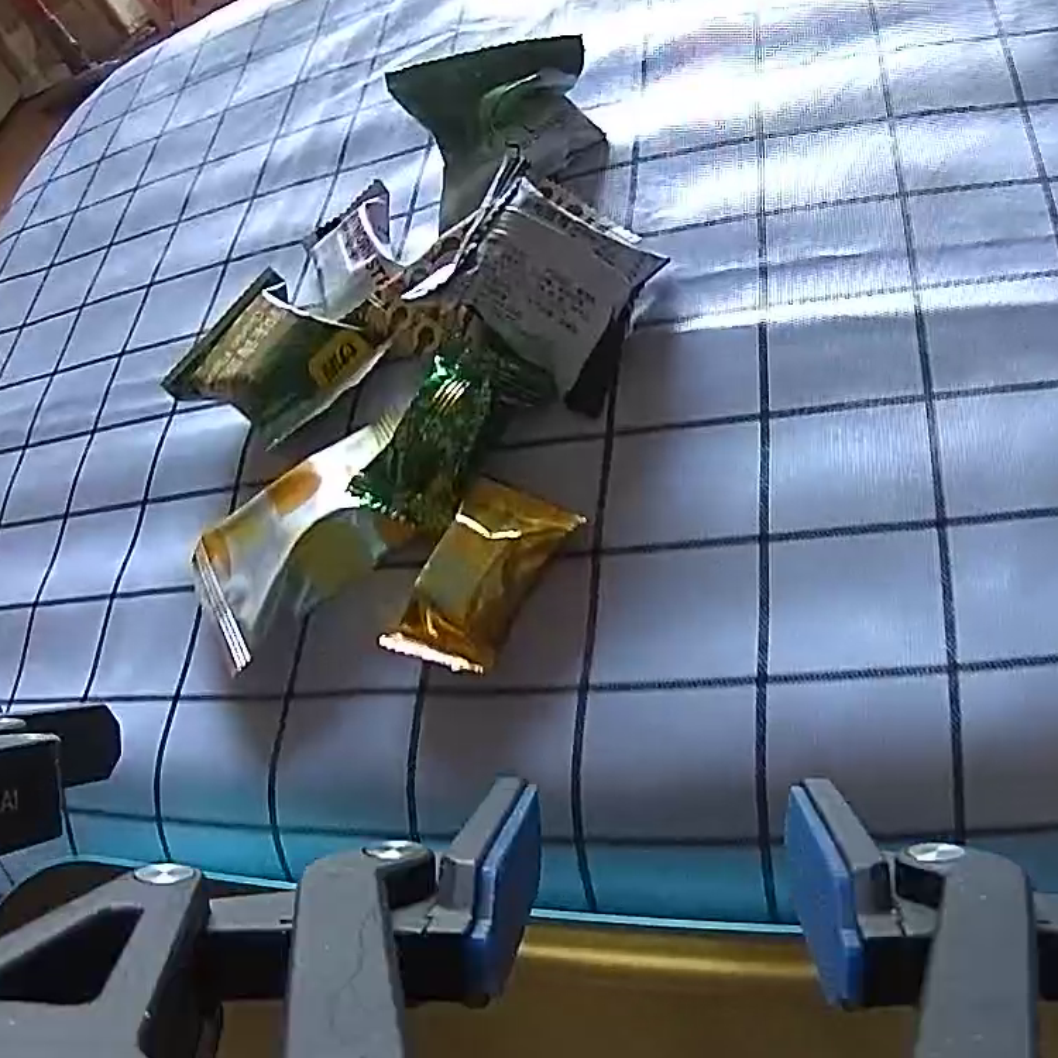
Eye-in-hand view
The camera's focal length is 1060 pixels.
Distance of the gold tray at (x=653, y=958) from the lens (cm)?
About 21.1 cm
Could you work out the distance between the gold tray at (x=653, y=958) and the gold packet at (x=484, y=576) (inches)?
About 3.7 in
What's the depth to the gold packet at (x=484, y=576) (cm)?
About 24.3 cm
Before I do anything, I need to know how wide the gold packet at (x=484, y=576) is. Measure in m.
About 0.025 m
